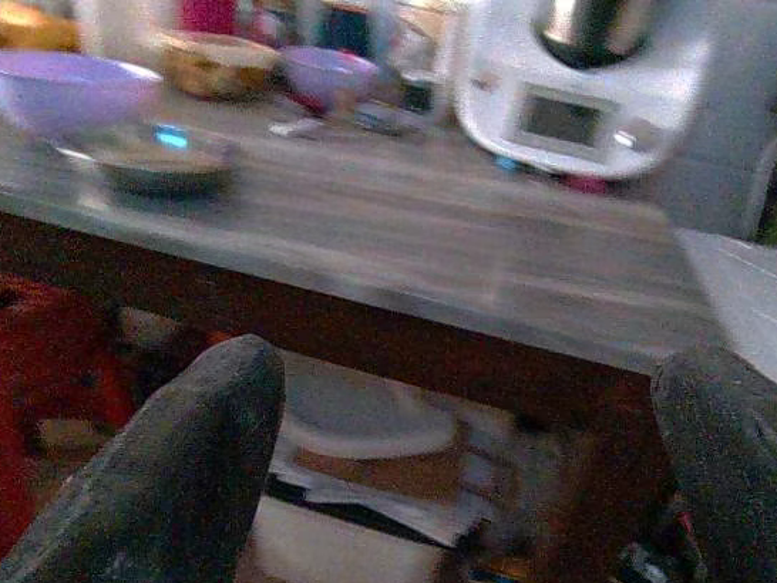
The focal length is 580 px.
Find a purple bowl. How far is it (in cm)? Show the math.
Pixel: (319, 71)
Endpoints: (285, 67), (370, 90)
Span in pixels = √((370 - 285)² + (90 - 67)²) = 88 px
True span ≈ 11.9 cm
Depth = focal length × true span / span in pixels = 580 × 11.9 / 88 = 78.4 cm
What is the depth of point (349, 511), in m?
0.801
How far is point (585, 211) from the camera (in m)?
0.598
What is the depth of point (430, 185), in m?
0.577
